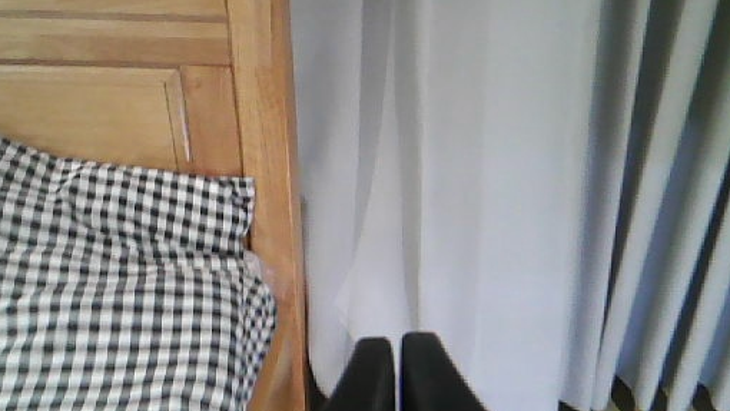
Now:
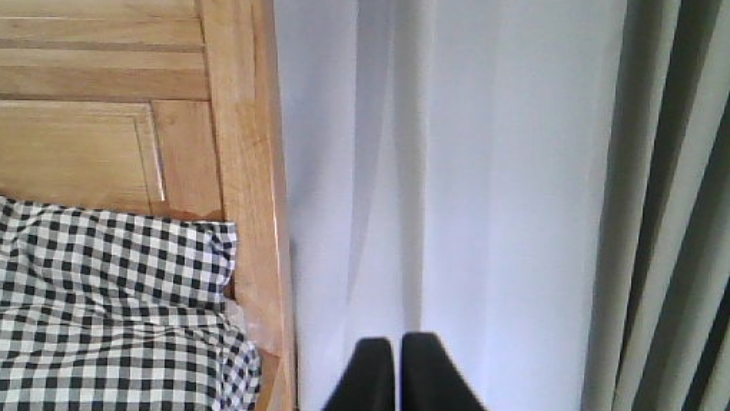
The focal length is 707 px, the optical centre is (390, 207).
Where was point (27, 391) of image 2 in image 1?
[76, 315]
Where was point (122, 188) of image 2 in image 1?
[152, 146]
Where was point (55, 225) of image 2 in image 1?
[93, 178]
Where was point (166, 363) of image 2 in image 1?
[195, 295]
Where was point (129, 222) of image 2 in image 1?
[159, 177]
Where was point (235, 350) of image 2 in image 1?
[253, 291]
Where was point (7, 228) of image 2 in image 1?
[51, 181]
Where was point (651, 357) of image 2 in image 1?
[634, 317]
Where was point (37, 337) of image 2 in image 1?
[82, 271]
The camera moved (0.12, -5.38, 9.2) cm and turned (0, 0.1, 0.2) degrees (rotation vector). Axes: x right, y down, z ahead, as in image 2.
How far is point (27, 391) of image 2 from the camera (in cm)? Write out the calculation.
Same point in image 1: (76, 315)
Lens distortion: small
Corrected for the turn = (76, 315) rotated by (0, -0.1, -0.2) degrees = (75, 316)
Disparity in y = 316 - 391 = -75 px
Pixels from centre = 316 - 207 = 109 px
Depth = (focal length * move down - pixels from centre * move ahead) / disparity = (707 * (-5.38) - 109 * 9.2) / (-75) = (-3803.66 - 1002.8) / (-75) = -4806.46 / (-75) = 64.1 cm
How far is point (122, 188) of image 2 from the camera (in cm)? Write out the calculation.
Same point in image 1: (152, 146)
Lens distortion: small
Corrected for the turn = (152, 146) rotated by (0, -0.1, -0.2) degrees = (150, 147)
Disparity in y = 147 - 188 = -41 px
Pixels from centre = 147 - 207 = -60 px
Depth = (focal length * move down - pixels from centre * move ahead) / disparity = (707 * (-5.38) - (-60) * 9.2) / (-41) = (-3803.66 - (-552)) / (-41) = -3251.66 / (-41) = 79.3 cm
